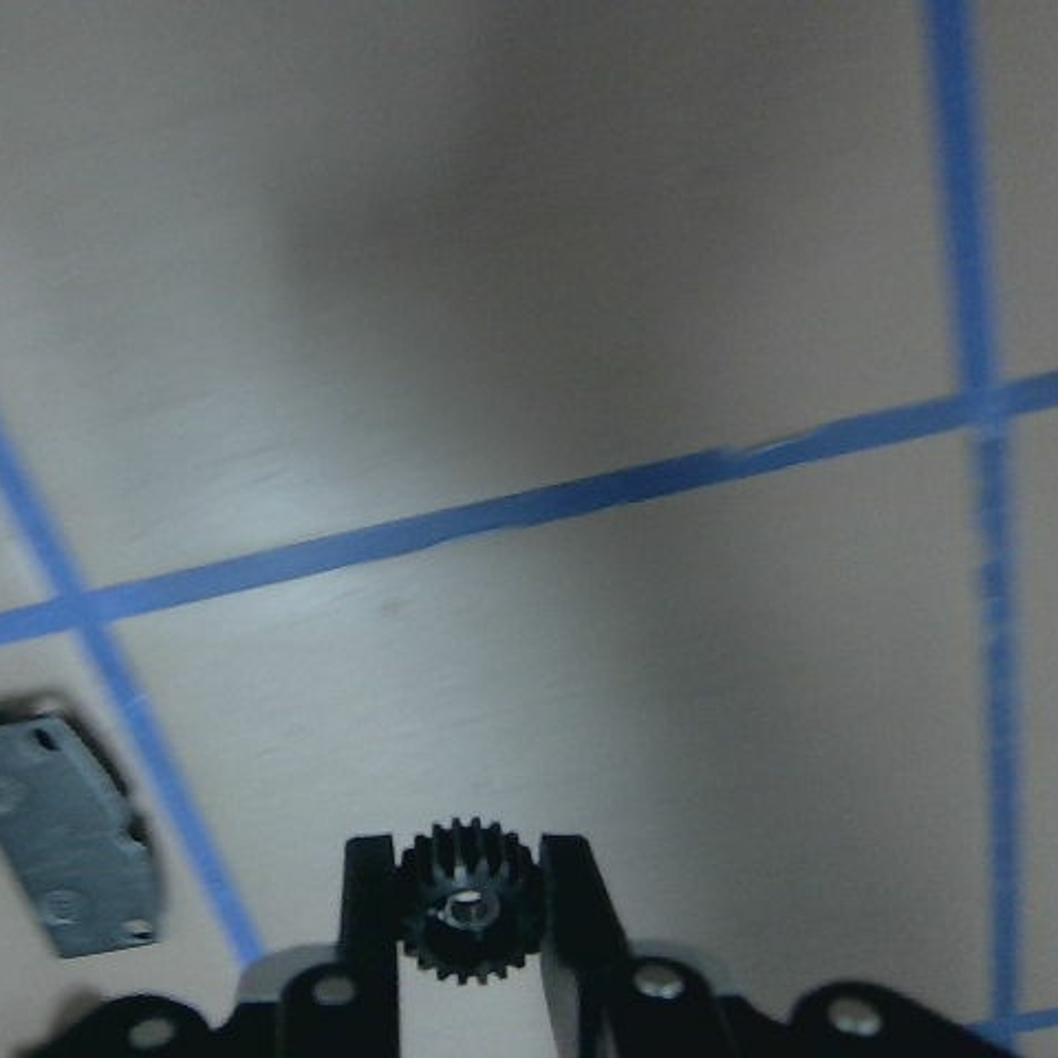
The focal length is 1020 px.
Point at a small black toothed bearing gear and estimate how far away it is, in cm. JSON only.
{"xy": [466, 880], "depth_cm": 14.2}
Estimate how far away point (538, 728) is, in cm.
29.2
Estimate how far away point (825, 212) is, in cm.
22.9
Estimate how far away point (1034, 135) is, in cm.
22.3
